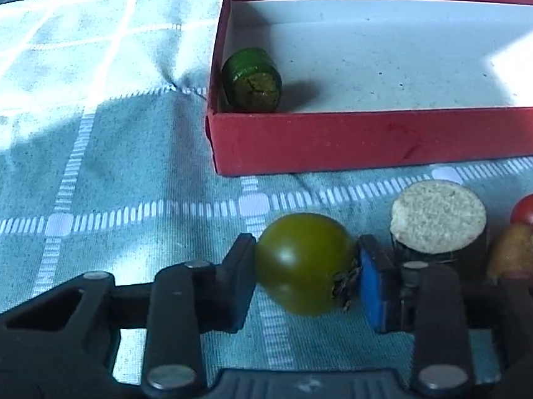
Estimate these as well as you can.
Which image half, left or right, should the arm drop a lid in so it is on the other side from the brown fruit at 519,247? left
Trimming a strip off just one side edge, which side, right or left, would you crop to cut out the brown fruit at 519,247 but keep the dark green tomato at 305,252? right
